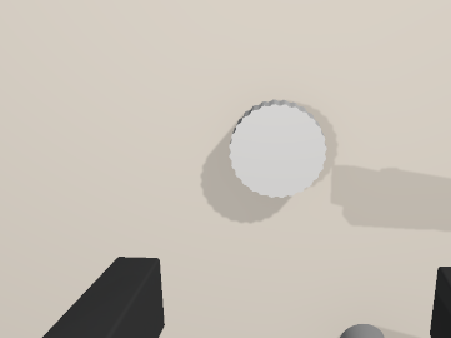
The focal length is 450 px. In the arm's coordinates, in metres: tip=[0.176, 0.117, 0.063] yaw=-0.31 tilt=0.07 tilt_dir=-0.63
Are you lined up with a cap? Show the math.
Cap: at (277, 149)
Going straight down, the gripper lands at: (285, 162)
Gap right in the picture ≈ -0.003 m
Gap up in the picture ≈ 0.005 m
Picture right, in the arm's axes = (cos(yaw), sin(yaw)) = (cos(-0.31), sin(-0.31)) = (0.952, -0.305)
Picture up, in the arm's axes = (-sin(yaw), cos(yaw)) = (0.305, 0.952)
Move = gap right * picture right + gap up * picture up = -0.003 * (0.952, -0.305) + 0.005 * (0.305, 0.952) = (-0.001, 0.006) m
New position = tip + move = (0.176, 0.117) + (-0.001, 0.006) = (0.175, 0.123) m
Distance to move = sqrt((-0.001)^2 + 0.006^2) = 0.006 m
Lined up (within 0.02 m)? 0.006 < 0.02, so yes
